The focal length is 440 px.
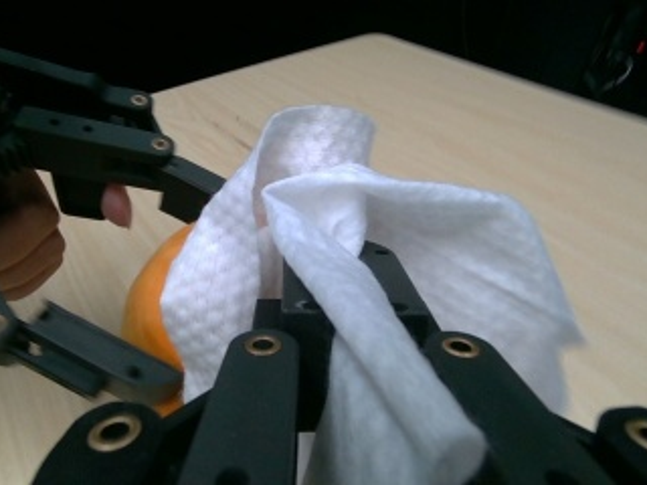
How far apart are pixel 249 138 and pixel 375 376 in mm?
381

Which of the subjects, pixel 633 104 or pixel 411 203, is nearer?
pixel 411 203

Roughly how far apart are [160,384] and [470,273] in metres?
0.083

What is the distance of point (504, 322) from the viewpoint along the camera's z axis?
119mm

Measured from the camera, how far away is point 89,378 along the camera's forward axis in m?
0.109

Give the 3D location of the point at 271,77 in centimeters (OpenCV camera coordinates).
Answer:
(-6.4, -20.3, 53.7)

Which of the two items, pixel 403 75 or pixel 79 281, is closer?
pixel 79 281

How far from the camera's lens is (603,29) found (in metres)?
1.488

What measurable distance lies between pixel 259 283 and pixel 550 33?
5.768 feet

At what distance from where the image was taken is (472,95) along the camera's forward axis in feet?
1.636

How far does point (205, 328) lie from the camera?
9.7cm

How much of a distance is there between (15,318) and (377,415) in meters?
0.094

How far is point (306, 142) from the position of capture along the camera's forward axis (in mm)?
140

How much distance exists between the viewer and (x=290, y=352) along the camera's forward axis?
0.067 meters

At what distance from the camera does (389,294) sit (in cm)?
8.6

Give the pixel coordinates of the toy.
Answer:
[150, 304]

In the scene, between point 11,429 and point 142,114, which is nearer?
point 142,114

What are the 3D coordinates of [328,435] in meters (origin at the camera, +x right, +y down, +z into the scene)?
(0.001, 0.030, 0.069)
